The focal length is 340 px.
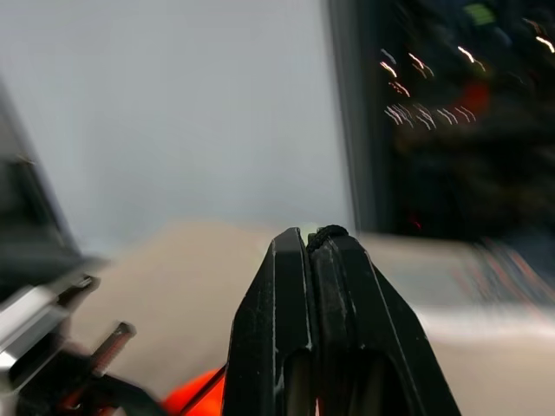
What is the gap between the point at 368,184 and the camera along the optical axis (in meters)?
0.802

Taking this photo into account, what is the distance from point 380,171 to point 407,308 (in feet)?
2.533

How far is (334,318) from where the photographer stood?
0.062 meters

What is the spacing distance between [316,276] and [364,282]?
1.0 centimetres

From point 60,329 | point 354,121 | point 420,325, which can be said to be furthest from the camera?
point 354,121

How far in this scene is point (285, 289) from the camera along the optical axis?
67 mm

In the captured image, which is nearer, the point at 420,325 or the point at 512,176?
the point at 420,325

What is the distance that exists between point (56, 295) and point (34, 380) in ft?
0.154

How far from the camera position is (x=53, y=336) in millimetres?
184

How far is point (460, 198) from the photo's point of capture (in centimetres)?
92.0

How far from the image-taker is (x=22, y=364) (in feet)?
0.565

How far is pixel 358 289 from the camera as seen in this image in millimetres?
66

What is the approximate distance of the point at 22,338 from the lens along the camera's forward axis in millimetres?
169

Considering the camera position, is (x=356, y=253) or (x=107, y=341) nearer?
(x=356, y=253)

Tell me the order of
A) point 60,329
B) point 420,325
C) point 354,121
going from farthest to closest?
point 354,121 > point 60,329 > point 420,325

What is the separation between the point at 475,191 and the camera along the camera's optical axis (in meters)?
0.901

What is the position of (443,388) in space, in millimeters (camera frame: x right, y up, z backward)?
(28, -30, -55)

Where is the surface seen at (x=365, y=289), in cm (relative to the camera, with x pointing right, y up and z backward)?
(1.8, -1.6, -6.6)

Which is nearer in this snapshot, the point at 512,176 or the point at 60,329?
the point at 60,329

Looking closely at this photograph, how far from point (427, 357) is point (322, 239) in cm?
3.4

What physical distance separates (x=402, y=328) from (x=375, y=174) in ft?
2.529

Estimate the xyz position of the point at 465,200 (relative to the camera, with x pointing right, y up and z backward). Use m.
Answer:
(0.523, 0.019, -0.920)

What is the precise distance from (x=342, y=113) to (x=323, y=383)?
77.8 centimetres
